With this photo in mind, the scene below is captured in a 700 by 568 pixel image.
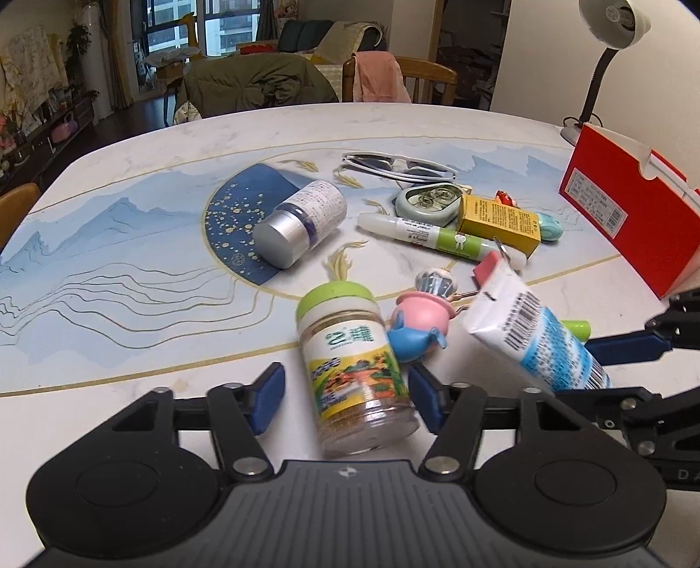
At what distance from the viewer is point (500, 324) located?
0.146m

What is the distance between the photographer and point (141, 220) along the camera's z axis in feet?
0.912

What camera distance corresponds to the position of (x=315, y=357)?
151 millimetres

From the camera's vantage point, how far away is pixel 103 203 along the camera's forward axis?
30.2 cm

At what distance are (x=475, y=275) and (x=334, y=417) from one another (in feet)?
0.550

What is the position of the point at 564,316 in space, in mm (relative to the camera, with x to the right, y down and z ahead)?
(177, 20, 224)

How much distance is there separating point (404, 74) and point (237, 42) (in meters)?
3.998

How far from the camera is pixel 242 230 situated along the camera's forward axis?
27.2cm

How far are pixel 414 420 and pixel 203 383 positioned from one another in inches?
4.79

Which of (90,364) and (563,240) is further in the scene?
(563,240)

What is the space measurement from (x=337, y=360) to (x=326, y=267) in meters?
0.114

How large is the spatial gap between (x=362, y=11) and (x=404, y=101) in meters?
1.546

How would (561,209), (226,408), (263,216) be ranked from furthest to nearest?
(561,209), (263,216), (226,408)

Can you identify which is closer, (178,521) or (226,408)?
(178,521)

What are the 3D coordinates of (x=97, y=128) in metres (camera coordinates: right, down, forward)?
(-3.042, -1.993, 2.750)

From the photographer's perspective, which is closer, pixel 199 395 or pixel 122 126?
pixel 199 395

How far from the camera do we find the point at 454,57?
3119mm

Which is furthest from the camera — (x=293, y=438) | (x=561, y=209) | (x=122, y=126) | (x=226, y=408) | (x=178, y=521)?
(x=122, y=126)

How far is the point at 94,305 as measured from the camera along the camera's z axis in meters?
0.206

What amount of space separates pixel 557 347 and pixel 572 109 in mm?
1093

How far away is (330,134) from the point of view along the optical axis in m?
0.424

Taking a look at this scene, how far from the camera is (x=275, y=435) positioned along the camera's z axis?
15.9 cm

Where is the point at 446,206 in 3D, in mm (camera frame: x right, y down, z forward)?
(93, -80, 289)
